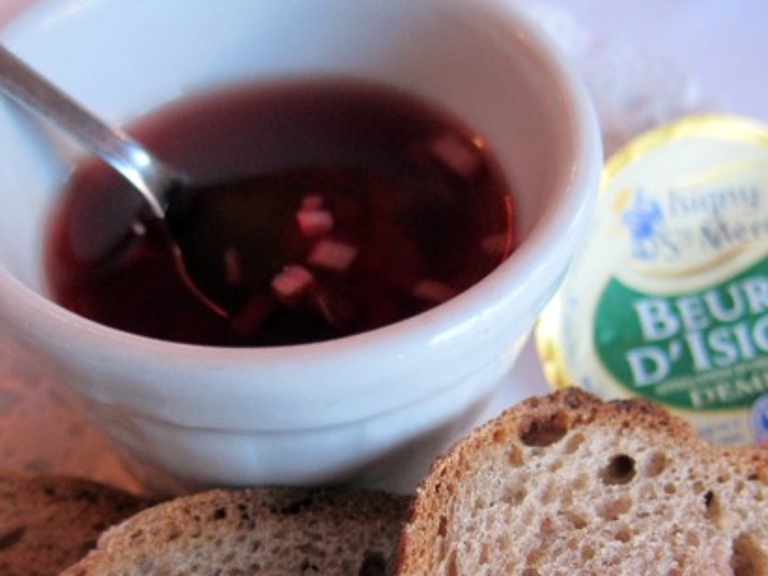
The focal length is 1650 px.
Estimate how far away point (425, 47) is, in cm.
18.4
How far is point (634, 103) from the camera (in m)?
0.22
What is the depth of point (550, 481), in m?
0.17
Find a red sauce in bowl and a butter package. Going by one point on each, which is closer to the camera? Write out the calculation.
Red sauce in bowl: pixel (292, 219), depth ≈ 17.9 cm
Butter package: pixel (750, 292), depth ≈ 20.5 cm
Depths: 17.9 < 20.5
Closer: red sauce in bowl
